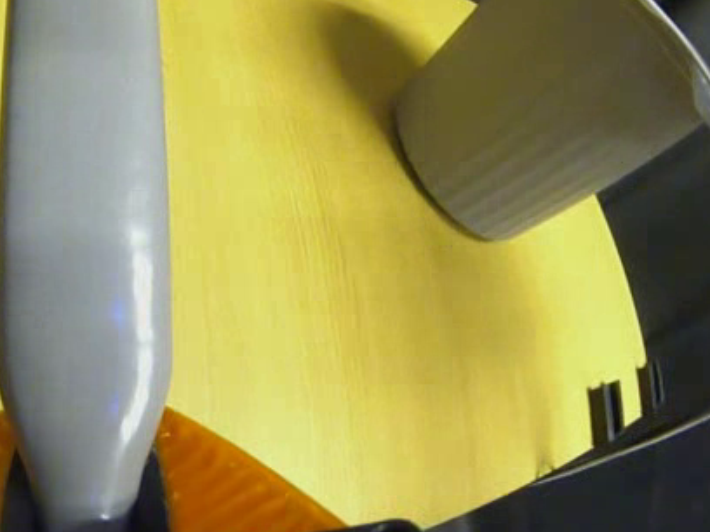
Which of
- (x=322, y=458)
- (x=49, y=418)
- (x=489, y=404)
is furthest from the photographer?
(x=489, y=404)

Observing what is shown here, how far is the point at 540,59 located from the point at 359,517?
1.173ft

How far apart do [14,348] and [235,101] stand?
0.330 metres

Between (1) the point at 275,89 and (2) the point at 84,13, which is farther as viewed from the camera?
(1) the point at 275,89

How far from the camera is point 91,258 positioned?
0.092 metres

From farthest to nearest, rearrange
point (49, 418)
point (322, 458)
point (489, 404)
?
point (489, 404)
point (322, 458)
point (49, 418)

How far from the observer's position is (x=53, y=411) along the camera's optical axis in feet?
0.289

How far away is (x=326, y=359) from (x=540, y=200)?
9.41 inches

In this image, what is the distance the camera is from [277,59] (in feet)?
1.402

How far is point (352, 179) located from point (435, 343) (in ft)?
0.502

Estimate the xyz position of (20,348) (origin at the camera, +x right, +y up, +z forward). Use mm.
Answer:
(-58, -19, 86)

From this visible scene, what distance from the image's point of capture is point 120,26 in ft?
0.319

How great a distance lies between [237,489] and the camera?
0.338ft

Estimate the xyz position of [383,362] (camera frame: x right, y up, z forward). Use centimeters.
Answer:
(2.3, -7.3, 37.7)

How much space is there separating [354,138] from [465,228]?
140mm

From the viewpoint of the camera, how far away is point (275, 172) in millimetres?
374

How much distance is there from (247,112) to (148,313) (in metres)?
0.317

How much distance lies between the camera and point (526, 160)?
42.6 centimetres

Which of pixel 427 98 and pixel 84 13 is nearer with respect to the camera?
pixel 84 13

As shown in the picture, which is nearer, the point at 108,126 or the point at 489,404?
the point at 108,126

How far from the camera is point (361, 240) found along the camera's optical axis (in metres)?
0.404

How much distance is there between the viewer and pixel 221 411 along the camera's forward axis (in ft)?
0.944

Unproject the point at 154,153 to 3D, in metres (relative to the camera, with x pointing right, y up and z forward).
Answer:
(-0.039, 0.025, 0.101)
